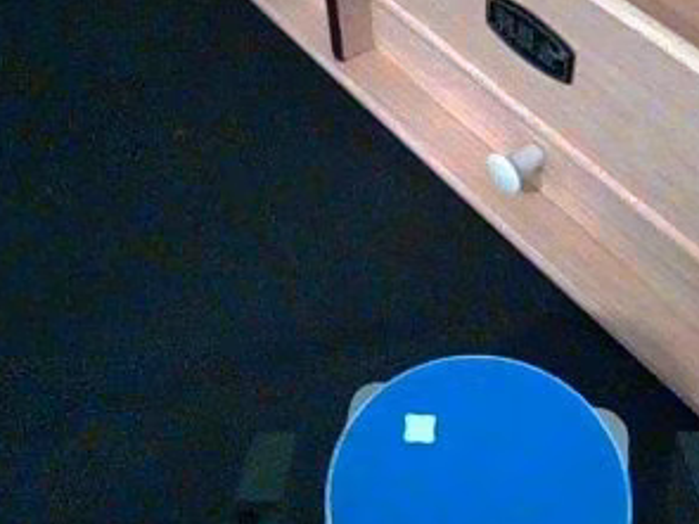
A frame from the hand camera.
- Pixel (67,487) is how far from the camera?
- 24.0 centimeters
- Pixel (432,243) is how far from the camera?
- 27.0 centimeters
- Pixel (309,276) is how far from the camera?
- 26.7 centimeters
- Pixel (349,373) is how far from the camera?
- 24.8 centimeters
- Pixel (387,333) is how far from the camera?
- 25.4 centimeters
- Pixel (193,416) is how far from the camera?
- 24.6 centimeters
